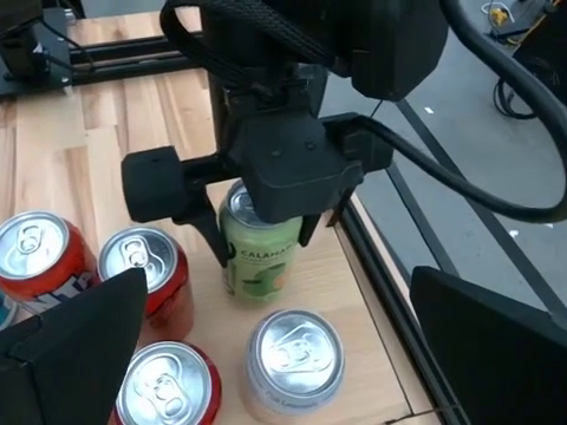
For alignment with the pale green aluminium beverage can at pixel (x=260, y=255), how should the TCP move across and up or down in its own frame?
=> Left by 0.001 m, then down by 0.077 m
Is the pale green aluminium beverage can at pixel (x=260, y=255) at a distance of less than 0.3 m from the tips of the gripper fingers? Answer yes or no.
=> Yes
